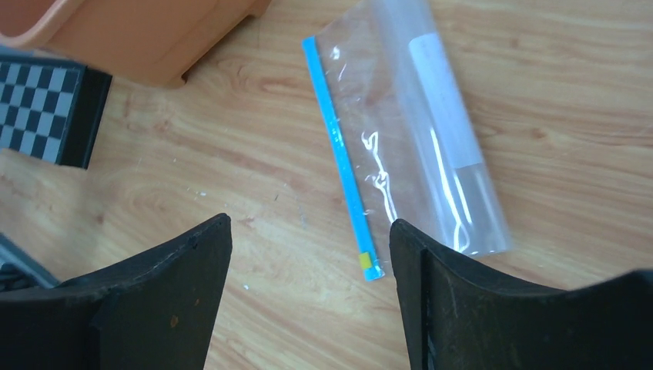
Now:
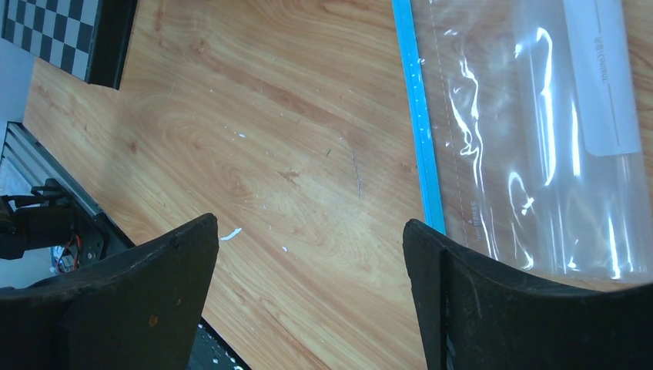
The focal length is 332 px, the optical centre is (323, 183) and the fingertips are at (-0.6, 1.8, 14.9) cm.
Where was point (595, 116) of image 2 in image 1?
[450, 141]
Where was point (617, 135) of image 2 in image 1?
[466, 153]
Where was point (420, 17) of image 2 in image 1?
[333, 89]
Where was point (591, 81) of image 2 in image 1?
[444, 119]
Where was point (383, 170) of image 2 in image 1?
[320, 205]
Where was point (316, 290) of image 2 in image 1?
[276, 320]
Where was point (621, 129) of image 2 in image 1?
[468, 148]
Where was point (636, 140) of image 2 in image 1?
[479, 154]
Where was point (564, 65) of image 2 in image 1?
[430, 111]
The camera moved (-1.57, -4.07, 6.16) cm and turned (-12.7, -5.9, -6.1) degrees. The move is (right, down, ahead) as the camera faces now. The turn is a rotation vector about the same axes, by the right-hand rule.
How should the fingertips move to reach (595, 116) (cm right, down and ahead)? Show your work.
Match in image 1: (450, 141)
Lens distortion: small
With the camera's turn undone = (450, 141) rotated by (12.7, 5.9, 6.1) degrees = (507, 76)
Shift in x = 507 - 595 = -88 px
Pixels from centre = 507 - 323 = 184 px
Depth = (focal length · move right - pixels from centre · move ahead) / shift = (332 · (-1.57) - 184 · 6.16) / (-88) = (-521.24 - 1133.44) / (-88) = -1654.68 / (-88) = 18.8 cm
Right of the camera ≈ 15.7 cm
Down from the camera ≈ -3.9 cm
Offset = (right, down, depth) - fingertips = (15.7, -3.9, 18.8) - (-0.6, 1.8, 14.9) = (16.3, -5.7, 3.9) cm
Would closing now pinch that exact spot? no
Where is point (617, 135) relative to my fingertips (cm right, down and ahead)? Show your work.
Match in image 1: (466, 153)
Lens distortion: small
With the camera's turn undone = (466, 153) rotated by (12.7, 5.9, 6.1) degrees = (523, 92)
Shift in x = 523 - 617 = -94 px
Pixels from centre = 523 - 323 = 200 px
Depth = (focal length · move right - pixels from centre · move ahead) / shift = (332 · (-1.57) - 200 · 6.16) / (-94) = (-521.24 - 1232) / (-94) = -1753.24 / (-94) = 18.7 cm
Right of the camera ≈ 16.9 cm
Down from the camera ≈ -2.7 cm
Offset = (right, down, depth) - fingertips = (16.9, -2.7, 18.7) - (-0.6, 1.8, 14.9) = (17.5, -4.5, 3.8) cm
Would closing now pinch that exact spot? no
